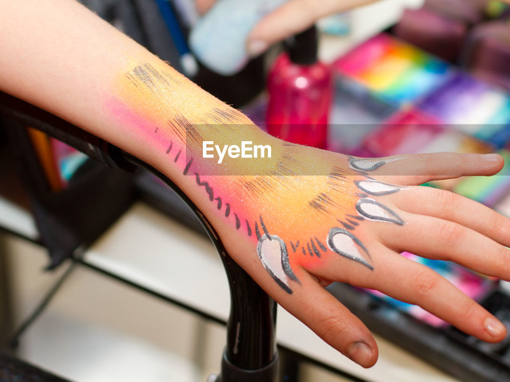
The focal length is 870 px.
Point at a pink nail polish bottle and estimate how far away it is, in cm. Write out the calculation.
Position in the image: (300, 93)
Opposite edges: (298, 143), (303, 31)
Apparent size = sqrt((303 - 298)^2 + (143 - 31)^2) = 112 px
Physical size: about 6.3 cm
Depth = focal length * physical size / apparent size = 870 * 6.3 / 112 = 48.9 cm
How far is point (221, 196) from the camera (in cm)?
32.9
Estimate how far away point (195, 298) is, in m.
0.432
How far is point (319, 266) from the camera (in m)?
0.318
